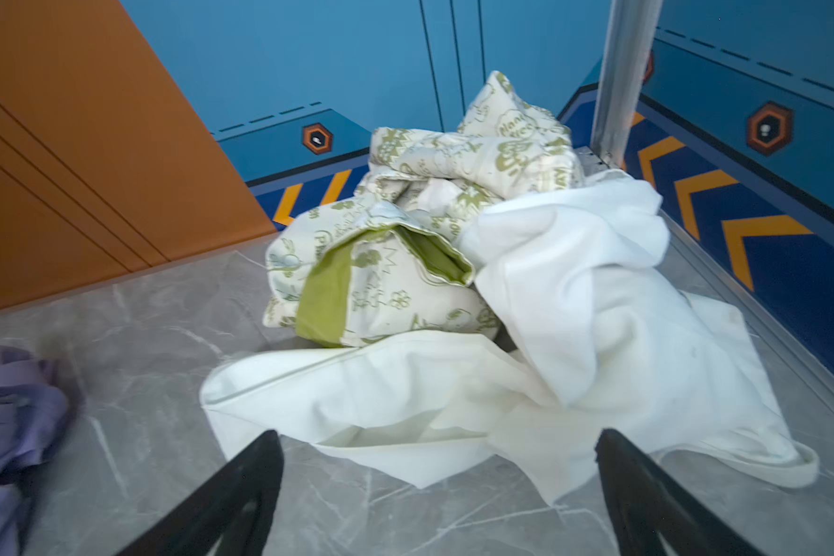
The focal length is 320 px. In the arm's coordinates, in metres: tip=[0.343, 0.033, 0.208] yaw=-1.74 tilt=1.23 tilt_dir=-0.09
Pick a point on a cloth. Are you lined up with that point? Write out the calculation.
Cloth: at (636, 356)
Spot straight below the gripper: (489, 528)
Gap right in the image ≈ 0.098 m
Gap up in the image ≈ 0.059 m
Image right, in the arm's axes = (cos(yaw), sin(yaw)) = (cos(-1.74), sin(-1.74)) = (-0.168, -0.986)
Image up, in the arm's axes = (-sin(yaw), cos(yaw)) = (0.986, -0.168)
Move = gap right · image right + gap up · image up = 0.098 · (-0.168, -0.986) + 0.059 · (0.986, -0.168) = (0.042, -0.107) m
New position = tip + move = (0.343, 0.033) + (0.042, -0.107) = (0.385, -0.074) m
Distance to move = √(0.042² + (-0.107)²) = 0.115 m
Lined up (within 0.02 m)? 0.115 ≥ 0.02, so no
